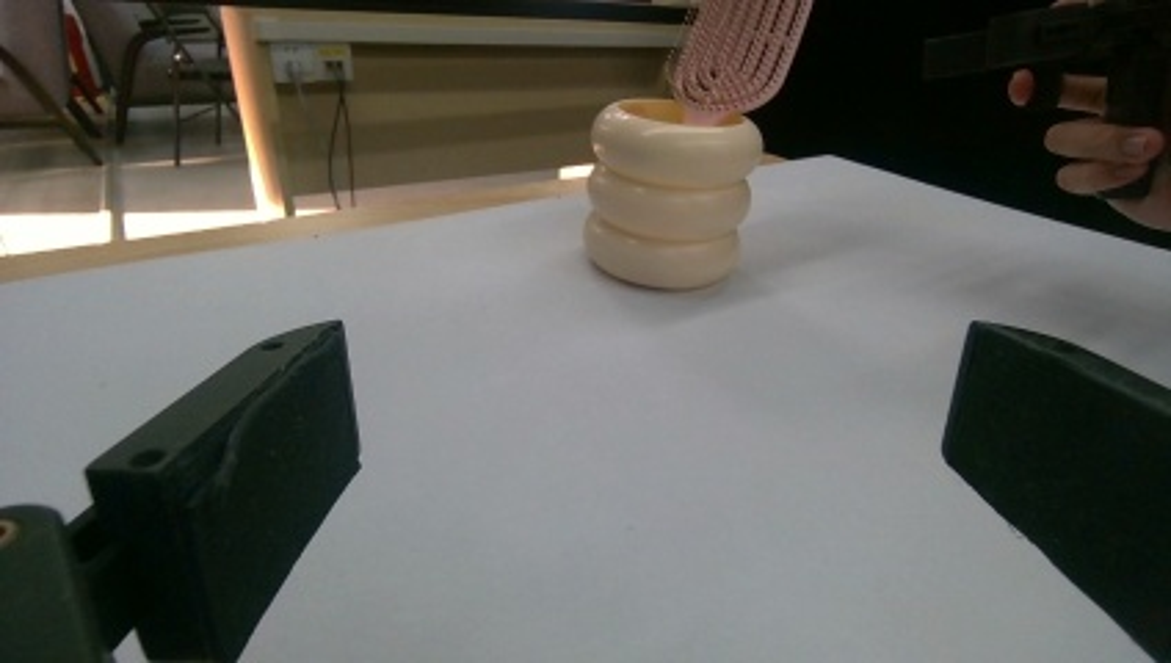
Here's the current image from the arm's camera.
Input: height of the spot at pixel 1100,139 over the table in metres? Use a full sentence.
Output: Relative to the table, the height of the spot at pixel 1100,139 is 0.109 m.
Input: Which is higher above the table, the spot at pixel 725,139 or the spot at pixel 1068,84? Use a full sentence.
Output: The one that's higher is the spot at pixel 1068,84.
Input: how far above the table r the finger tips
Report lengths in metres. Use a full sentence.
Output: The tool tip's height over the table is 0.108 m.
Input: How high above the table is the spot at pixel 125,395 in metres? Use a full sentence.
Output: Measured up from the table, the spot at pixel 125,395 is at 0.000 m.
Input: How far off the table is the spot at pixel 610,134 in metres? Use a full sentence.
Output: Relative to the table, the height of the spot at pixel 610,134 is 0.087 m.
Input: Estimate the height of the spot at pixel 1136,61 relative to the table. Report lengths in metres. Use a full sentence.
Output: Measured up from the table, the spot at pixel 1136,61 is at 0.149 m.
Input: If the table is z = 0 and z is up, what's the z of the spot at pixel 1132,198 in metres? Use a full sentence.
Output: Measured up from the table, the spot at pixel 1132,198 is at 0.079 m.
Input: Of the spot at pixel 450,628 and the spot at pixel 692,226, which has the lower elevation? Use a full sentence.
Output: Of the spot at pixel 450,628 and the spot at pixel 692,226, the spot at pixel 450,628 is lower.
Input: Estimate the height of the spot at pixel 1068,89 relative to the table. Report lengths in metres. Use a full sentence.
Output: Relative to the table, the height of the spot at pixel 1068,89 is 0.130 m.
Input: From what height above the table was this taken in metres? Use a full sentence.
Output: The camera is 0.167 m above the table.
